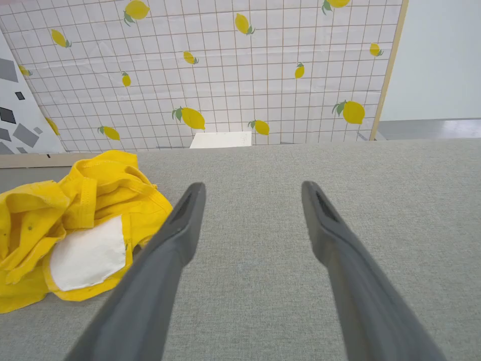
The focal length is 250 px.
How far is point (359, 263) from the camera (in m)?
0.067
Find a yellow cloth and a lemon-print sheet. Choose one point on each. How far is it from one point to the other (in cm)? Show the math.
Yellow cloth: pixel (21, 222), depth ≈ 18.8 cm
Lemon-print sheet: pixel (151, 72), depth ≈ 80.6 cm
Offset in the image plane ≈ 39.2 cm
Depth offset = 80.6 − 18.8 = 61.8 cm
Distance = √(offset in the image plane² + depth offset²) = √(39.2² + 61.8²) = 73.2 cm
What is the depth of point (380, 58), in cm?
75.9
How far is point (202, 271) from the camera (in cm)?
22.9
